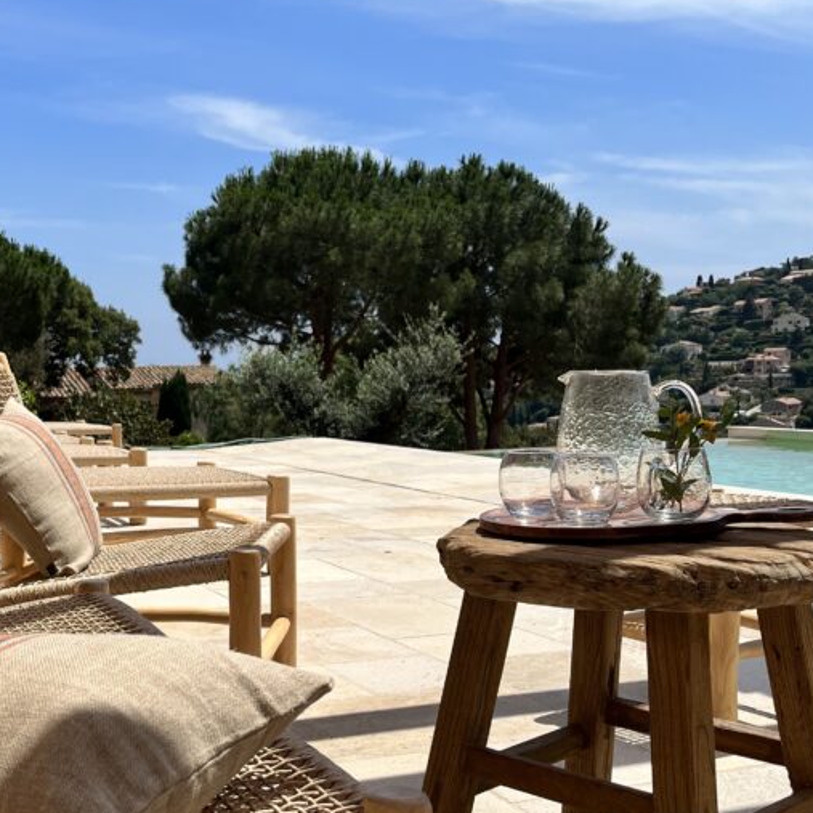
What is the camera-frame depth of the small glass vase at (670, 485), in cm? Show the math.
Edges: (637, 484), (711, 484)
Real size across the line of sight: about 10.9 cm
Size in the image = 711 - 637 = 74 px
Focal length: about 1240 px
Depth = focal length * real size / size in the image = 1240 * 10.9 / 74 = 182.6 cm
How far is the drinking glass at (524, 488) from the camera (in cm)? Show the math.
Edges: (527, 448), (527, 520)
Real size across the line of sight: about 11.0 cm
Size in the image = 520 - 448 = 72 px
Depth = focal length * real size / size in the image = 1240 * 11.0 / 72 = 189.4 cm
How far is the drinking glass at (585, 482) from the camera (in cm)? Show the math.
Edges: (585, 450), (585, 526)
Real size across the line of sight: about 11.1 cm
Size in the image = 526 - 450 = 76 px
Depth = focal length * real size / size in the image = 1240 * 11.1 / 76 = 181.1 cm
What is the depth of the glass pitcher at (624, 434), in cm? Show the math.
Edges: (556, 443), (708, 443)
Real size across the line of sight: about 23.3 cm
Size in the image = 708 - 556 = 152 px
Depth = focal length * real size / size in the image = 1240 * 23.3 / 152 = 190.1 cm
